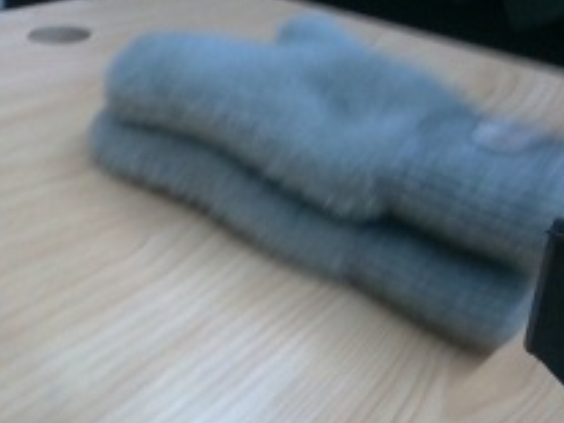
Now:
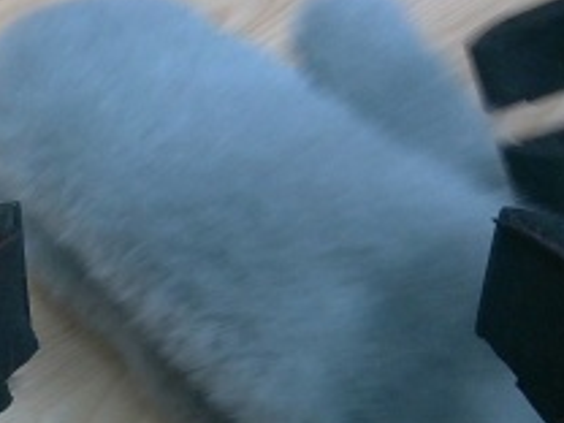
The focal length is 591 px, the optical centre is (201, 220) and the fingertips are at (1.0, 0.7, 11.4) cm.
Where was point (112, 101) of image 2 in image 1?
[190, 51]
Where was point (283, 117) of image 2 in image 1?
[270, 53]
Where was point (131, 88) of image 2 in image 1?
[196, 45]
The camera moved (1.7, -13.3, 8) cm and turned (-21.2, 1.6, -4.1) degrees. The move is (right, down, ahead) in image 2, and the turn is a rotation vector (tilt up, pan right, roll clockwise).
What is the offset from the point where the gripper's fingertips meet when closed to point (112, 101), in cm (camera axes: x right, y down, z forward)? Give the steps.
In image 1: (190, 51)
Lens distortion: small
Without the rotation = (190, 51) rotated by (21.2, -1.6, 4.1) degrees = (193, -229)
Shift in y = -229 - 101 = -330 px
Pixels from centre = -229 - 220 = -449 px
Depth = (focal length × move down - pixels from centre × move ahead) / shift = (591 × (-13.3) - (-449) × 8) / (-330) = (-7860.3 - (-3592)) / (-330) = -4268.3 / (-330) = 12.9 cm
Right of the camera = (x - centre x) × depth / focal length = (112 - 201) × 12.9 / 591 = -1.9 cm
Down from the camera = (y - centre y) × depth / focal length = (101 - 220) × 12.9 / 591 = -2.6 cm
Offset = (right, down, depth) - fingertips = (-1.9, -2.6, 12.9) - (1.0, 0.7, 11.4) = (-2.9, -3.3, 1.5) cm
Between the fingers? no
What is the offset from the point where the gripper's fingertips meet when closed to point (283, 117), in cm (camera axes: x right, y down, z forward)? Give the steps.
In image 1: (270, 53)
Lens distortion: small
Without the rotation = (270, 53) rotated by (21.2, -1.6, 4.1) degrees = (288, -217)
Shift in y = -217 - 117 = -334 px
Pixels from centre = -217 - 220 = -437 px
Depth = (focal length × move down - pixels from centre × move ahead) / shift = (591 × (-13.3) - (-437) × 8) / (-334) = (-7860.3 - (-3496)) / (-334) = -4364.3 / (-334) = 13.1 cm
Right of the camera = (x - centre x) × depth / focal length = (283 - 201) × 13.1 / 591 = 1.8 cm
Down from the camera = (y - centre y) × depth / focal length = (117 - 220) × 13.1 / 591 = -2.3 cm
Offset = (right, down, depth) - fingertips = (1.8, -2.3, 13.1) - (1.0, 0.7, 11.4) = (0.8, -3.0, 1.7) cm
Between the fingers? no
